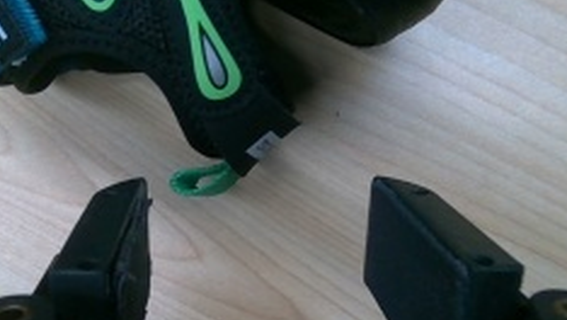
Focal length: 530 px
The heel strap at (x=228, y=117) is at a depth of 129 millimeters.
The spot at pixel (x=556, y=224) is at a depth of 180 millimeters.
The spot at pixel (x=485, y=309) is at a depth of 75 millimeters.
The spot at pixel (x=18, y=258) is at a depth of 169 millimeters.
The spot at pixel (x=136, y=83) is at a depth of 176 millimeters.
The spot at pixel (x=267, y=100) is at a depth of 130 millimeters.
